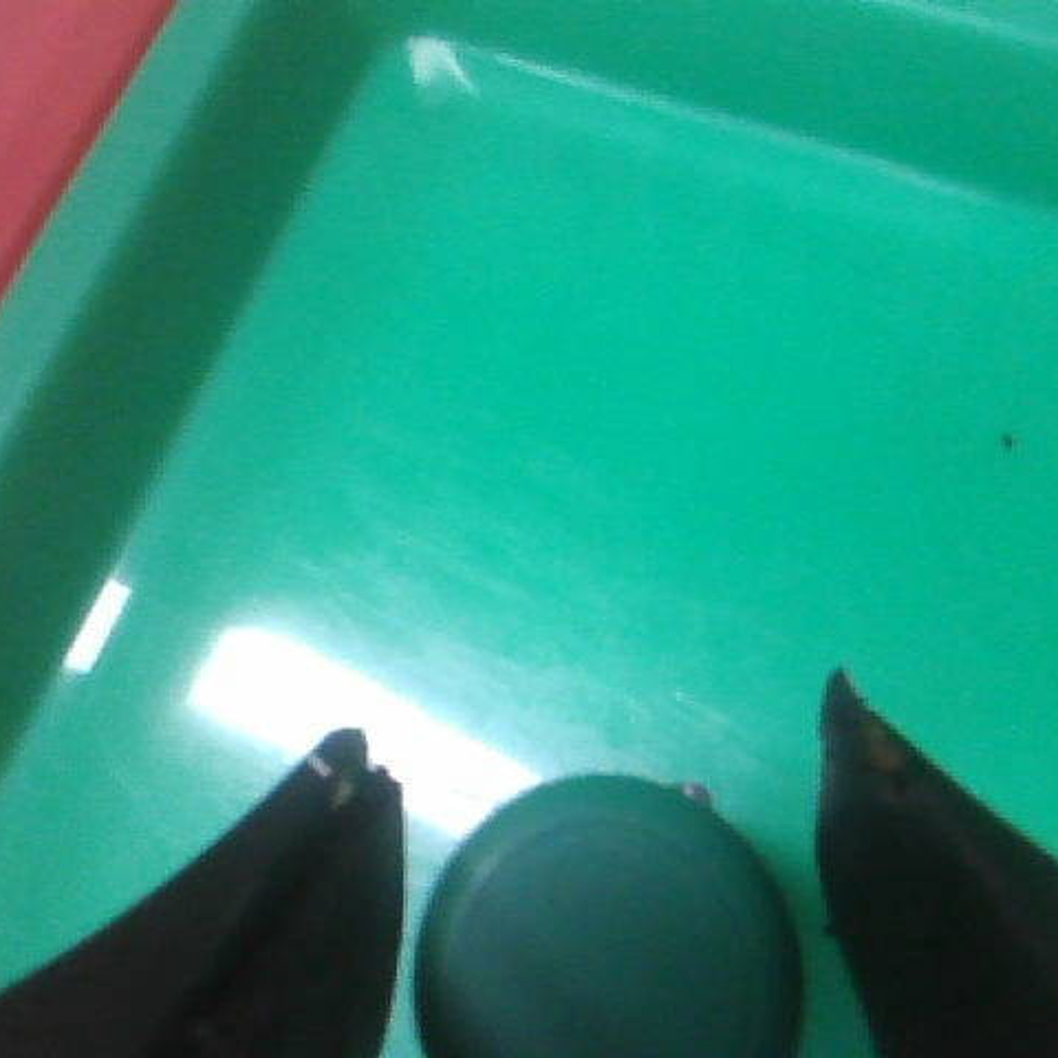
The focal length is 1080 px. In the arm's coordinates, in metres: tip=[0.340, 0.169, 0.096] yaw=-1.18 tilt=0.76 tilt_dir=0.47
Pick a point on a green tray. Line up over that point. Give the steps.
Green tray: at (503, 386)
Spot straight below the gripper: (609, 801)
Error right in the image ≈ -0.021 m
Error up in the image ≈ 0.085 m
Image right, in the arm's axes = (cos(yaw), sin(yaw)) = (cos(-1.18), sin(-1.18)) = (0.381, -0.925)
Image up, in the arm's axes = (-sin(yaw), cos(yaw)) = (0.925, 0.381)
Move = error right × image right + error up × image up = -0.021 × (0.381, -0.925) + 0.085 × (0.925, 0.381) = (0.071, 0.052) m
New position = tip + move = (0.340, 0.169) + (0.071, 0.052) = (0.411, 0.221) m
Distance to move = √(0.071² + 0.052²) = 0.088 m
Lined up before the move (within 0.02 m)? 0.088 ≥ 0.02, so no
